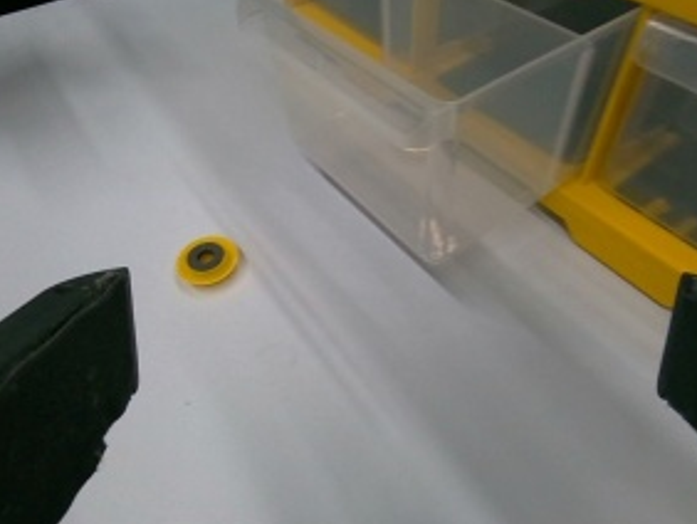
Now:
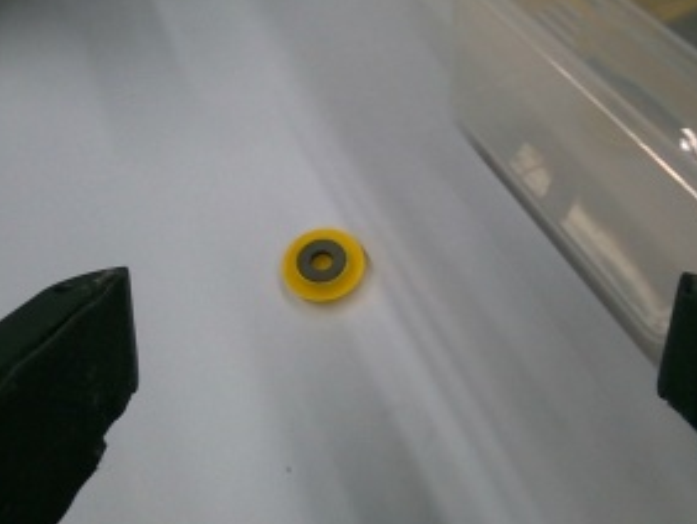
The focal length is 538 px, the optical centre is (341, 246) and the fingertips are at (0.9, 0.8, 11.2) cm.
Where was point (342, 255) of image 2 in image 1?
[220, 251]
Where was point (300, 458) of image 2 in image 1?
[196, 393]
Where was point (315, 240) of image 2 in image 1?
[200, 244]
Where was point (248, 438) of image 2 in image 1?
[155, 386]
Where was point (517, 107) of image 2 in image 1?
[339, 136]
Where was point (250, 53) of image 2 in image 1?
[142, 122]
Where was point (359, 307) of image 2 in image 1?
[237, 286]
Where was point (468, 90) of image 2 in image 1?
[308, 131]
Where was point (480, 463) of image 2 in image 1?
[331, 374]
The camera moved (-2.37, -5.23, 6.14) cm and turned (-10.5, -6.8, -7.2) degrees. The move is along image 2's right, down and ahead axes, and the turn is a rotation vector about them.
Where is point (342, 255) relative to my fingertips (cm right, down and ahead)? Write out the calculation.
Match in image 1: (220, 251)
Lens distortion: small
Without the rotation = (220, 251) rotated by (10.5, 6.8, 7.2) degrees = (291, 141)
Shift in y = 141 − 255 = -114 px
Pixels from centre = 141 − 246 = -105 px
Depth = (focal length × move down − pixels from centre × move ahead) ÷ shift = (538 × (-5.23) − (-105) × 6.14) ÷ (-114) = (-2813.74 − (-644.7)) ÷ (-114) = -2169.04 ÷ (-114) = 19.0 cm
Right of the camera = (x − centre x) × depth ÷ focal length = (342 − 341) × 19.0 ÷ 538 = 0.0 cm
Down from the camera = (y − centre y) × depth ÷ focal length = (255 − 246) × 19.0 ÷ 538 = 0.3 cm
From the fingertips = (right, down, depth) − fingertips = (0.0, 0.3, 19.0) − (0.9, 0.8, 11.2) = (-0.9, -0.5, 7.8) cm
Would closing now pinch that exact spot? no
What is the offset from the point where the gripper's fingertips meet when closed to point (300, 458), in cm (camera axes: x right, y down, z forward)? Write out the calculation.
Match in image 1: (196, 393)
Lens distortion: small
Without the rotation = (196, 393) rotated by (10.5, 6.8, 7.2) degrees = (256, 275)
Shift in y = 275 − 458 = -183 px
Pixels from centre = 275 − 246 = 29 px
Depth = (focal length × move down − pixels from centre × move ahead) ÷ shift = (538 × (-5.23) − 29 × 6.14) ÷ (-183) = (-2813.74 − 178.06) ÷ (-183) = -2991.8 ÷ (-183) = 16.3 cm
Right of the camera = (x − centre x) × depth ÷ focal length = (300 − 341) × 16.3 ÷ 538 = -1.2 cm
Down from the camera = (y − centre y) × depth ÷ focal length = (458 − 246) × 16.3 ÷ 538 = 6.4 cm
From the fingertips = (right, down, depth) − fingertips = (-1.2, 6.4, 16.3) − (0.9, 0.8, 11.2) = (-2.1, 5.6, 5.1) cm
Would closing now pinch that exact spot? no
